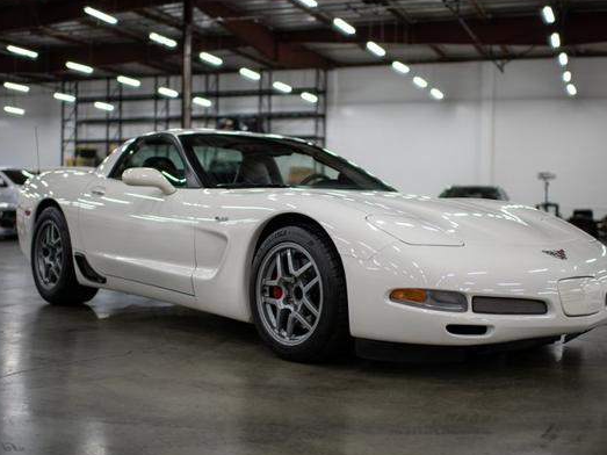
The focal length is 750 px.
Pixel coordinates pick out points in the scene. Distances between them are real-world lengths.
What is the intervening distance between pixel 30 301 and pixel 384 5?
16435 millimetres

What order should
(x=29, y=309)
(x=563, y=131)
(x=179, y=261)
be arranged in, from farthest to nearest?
1. (x=563, y=131)
2. (x=29, y=309)
3. (x=179, y=261)

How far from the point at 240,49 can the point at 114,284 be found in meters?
22.2

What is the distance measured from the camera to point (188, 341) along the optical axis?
13.1 feet

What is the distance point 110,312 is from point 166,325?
666 millimetres

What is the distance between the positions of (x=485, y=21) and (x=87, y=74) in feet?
58.3

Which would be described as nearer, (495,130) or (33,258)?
(33,258)

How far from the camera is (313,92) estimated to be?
90.1ft

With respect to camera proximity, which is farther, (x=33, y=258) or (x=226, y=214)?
(x=33, y=258)

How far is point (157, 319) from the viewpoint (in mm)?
4738

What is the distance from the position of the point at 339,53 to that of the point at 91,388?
2425 cm

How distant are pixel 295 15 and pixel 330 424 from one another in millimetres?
20295

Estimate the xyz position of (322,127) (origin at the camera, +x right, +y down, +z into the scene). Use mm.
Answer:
(692, -3724, 27707)

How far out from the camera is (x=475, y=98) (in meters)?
25.2

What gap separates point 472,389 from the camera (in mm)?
3047

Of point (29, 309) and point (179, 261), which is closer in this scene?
point (179, 261)

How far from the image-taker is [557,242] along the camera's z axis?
348 cm

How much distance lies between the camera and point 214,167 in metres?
4.34

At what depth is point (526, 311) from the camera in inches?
122

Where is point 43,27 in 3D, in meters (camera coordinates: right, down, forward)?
(-7.12, -5.49, 20.76)

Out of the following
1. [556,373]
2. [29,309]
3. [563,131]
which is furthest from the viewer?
[563,131]

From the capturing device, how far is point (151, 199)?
171 inches

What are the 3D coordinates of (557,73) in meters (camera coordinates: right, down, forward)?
(8.32, -5.04, 24.21)
